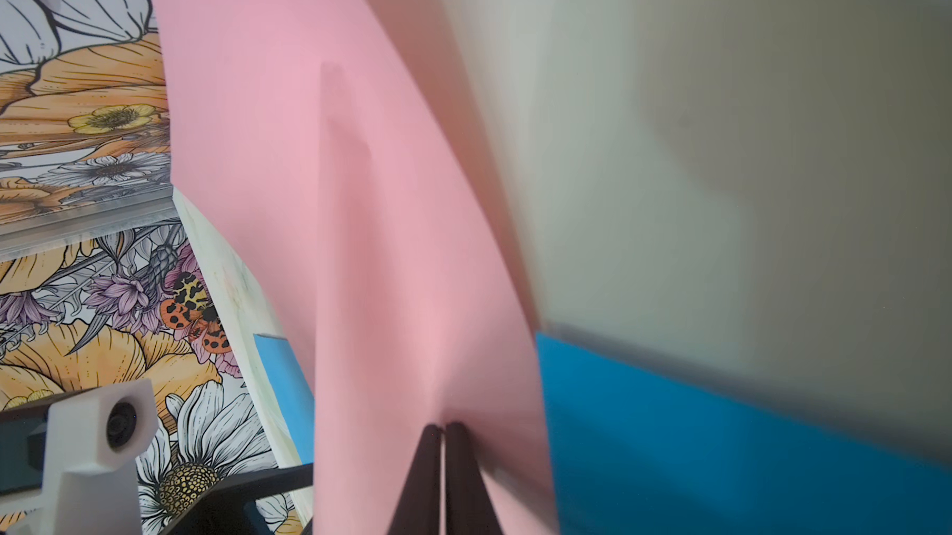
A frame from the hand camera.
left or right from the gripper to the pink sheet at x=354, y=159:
Left.
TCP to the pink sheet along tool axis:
2 cm.
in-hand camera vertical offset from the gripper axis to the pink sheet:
6 cm up.
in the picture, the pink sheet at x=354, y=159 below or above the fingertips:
Above.
